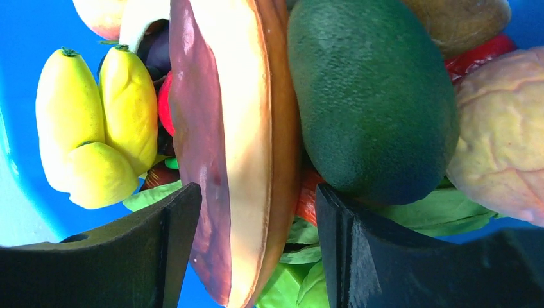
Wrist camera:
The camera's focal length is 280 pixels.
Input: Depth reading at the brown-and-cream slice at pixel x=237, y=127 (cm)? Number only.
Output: 12.1
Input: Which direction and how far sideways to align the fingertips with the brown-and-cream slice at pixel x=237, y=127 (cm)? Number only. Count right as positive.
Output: -0.7
